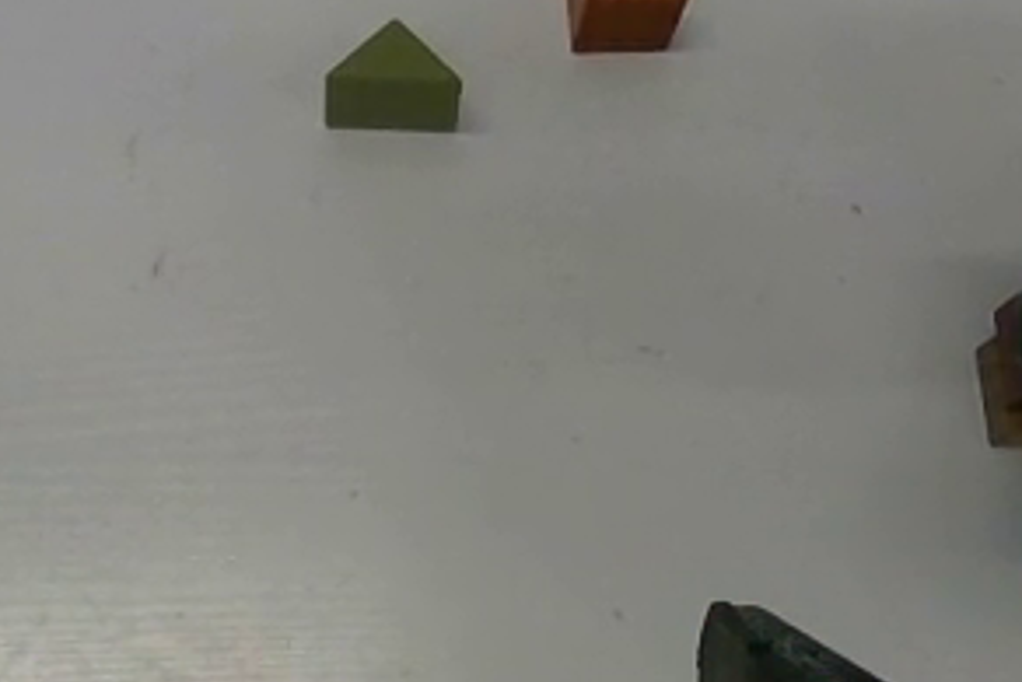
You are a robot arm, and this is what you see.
the olive-green triangle observed depth = 381 mm.
the olive-green triangle physical width = 36 mm.
